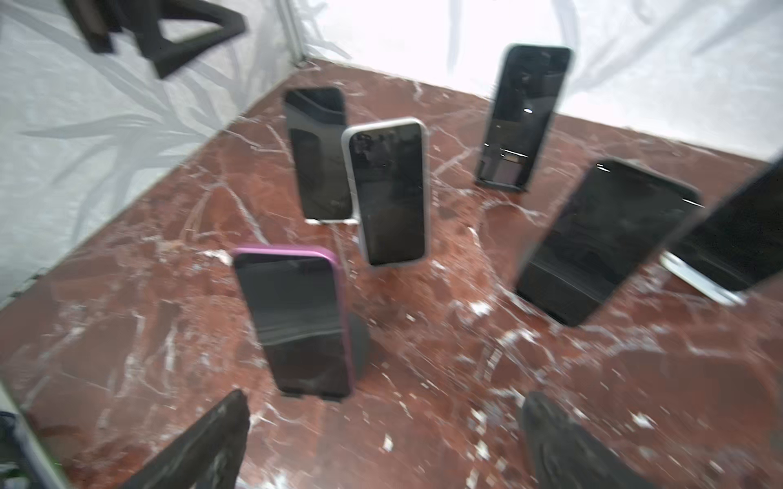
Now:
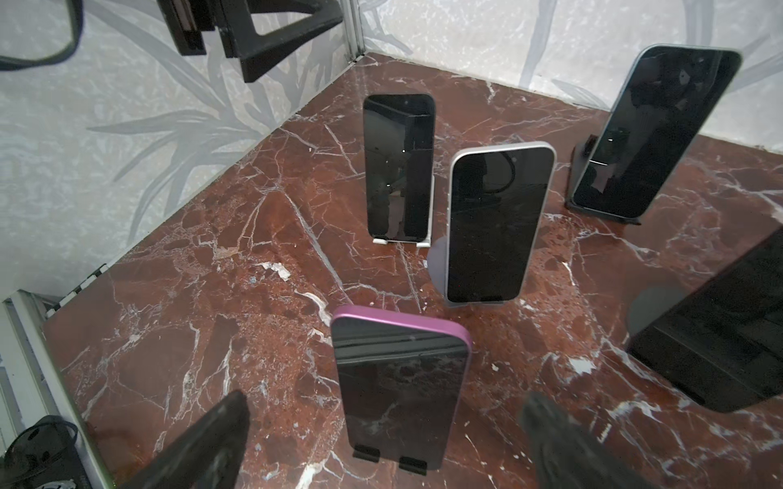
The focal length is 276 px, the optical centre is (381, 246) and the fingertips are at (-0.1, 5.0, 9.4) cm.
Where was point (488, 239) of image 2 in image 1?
[393, 207]
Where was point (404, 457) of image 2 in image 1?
[323, 391]
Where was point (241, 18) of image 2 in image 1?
[147, 23]
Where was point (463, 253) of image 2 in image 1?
[375, 220]
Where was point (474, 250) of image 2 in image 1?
[383, 217]
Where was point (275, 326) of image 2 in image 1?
[217, 305]
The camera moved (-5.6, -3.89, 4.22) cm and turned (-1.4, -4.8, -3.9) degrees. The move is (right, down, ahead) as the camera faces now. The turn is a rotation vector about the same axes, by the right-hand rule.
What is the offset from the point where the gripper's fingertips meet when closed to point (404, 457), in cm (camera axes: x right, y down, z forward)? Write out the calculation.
Same point in image 1: (323, 391)
Lens distortion: small
With the camera's turn undone = (323, 391) rotated by (1.4, 4.8, 3.9) degrees = (338, 377)
Shift in y = 377 - 457 = -80 px
Pixels from centre = 377 - 246 = 131 px
Depth = (focal length * move down - pixels from centre * move ahead) / shift = (276 * (-3.89) - 131 * 4.22) / (-80) = (-1073.64 - 552.82) / (-80) = -1626.46 / (-80) = 20.3 cm
Right of the camera ~ 1.7 cm
Down from the camera ~ 14.5 cm
From the fingertips = (right, down, depth) - fingertips = (1.7, 14.5, 20.3) - (-0.1, 5.0, 9.4) = (1.8, 9.5, 10.9) cm
Between the fingers? no
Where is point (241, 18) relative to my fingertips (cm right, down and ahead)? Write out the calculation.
Same point in image 1: (147, 23)
Lens distortion: small
With the camera's turn undone = (147, 23) rotated by (1.4, 4.8, 3.9) degrees = (195, 12)
Shift in x = 195 - 241 = -46 px
Pixels from centre = 195 - 381 = -186 px
Depth = (focal length * move right - pixels from centre * move ahead) / shift = (276 * (-5.6) - (-186) * 4.22) / (-46) = (-1545.6 - (-784.92)) / (-46) = -760.68 / (-46) = 16.5 cm
Right of the camera ~ -8.3 cm
Down from the camera ~ -12.8 cm
From the fingertips = (right, down, depth) - fingertips = (-8.3, -12.8, 16.5) - (-0.1, 5.0, 9.4) = (-8.2, -17.8, 7.1) cm
Between the fingers? no
